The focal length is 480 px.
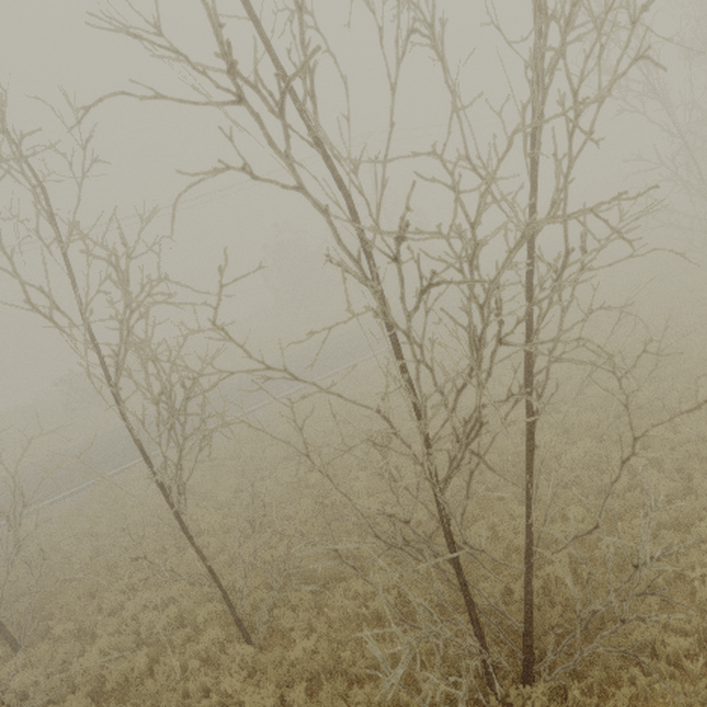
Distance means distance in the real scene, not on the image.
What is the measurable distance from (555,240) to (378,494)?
34769 mm

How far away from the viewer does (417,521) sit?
37.5 feet

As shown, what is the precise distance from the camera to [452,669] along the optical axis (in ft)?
23.6

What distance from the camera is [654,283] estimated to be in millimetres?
21987

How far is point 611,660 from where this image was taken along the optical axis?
6468mm

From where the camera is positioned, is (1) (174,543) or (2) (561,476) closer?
(2) (561,476)

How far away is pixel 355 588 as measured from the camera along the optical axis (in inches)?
370

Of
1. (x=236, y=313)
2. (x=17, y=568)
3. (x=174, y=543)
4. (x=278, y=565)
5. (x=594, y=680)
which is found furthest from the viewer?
(x=236, y=313)

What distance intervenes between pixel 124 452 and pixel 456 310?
60.7ft

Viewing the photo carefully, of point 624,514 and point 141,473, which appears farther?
point 141,473

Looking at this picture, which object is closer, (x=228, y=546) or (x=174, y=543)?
(x=228, y=546)

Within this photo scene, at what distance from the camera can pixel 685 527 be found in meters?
8.55

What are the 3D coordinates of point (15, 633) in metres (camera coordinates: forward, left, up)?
(11.93, 8.23, -6.89)

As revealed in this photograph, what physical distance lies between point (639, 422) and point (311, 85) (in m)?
11.0

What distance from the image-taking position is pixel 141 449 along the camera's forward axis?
7868 millimetres

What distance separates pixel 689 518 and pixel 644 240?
2752 cm

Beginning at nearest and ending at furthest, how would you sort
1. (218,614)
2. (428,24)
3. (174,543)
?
(428,24)
(218,614)
(174,543)

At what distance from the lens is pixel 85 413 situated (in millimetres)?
32097

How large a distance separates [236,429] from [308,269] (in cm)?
2249

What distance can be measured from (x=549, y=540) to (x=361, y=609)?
3.93m
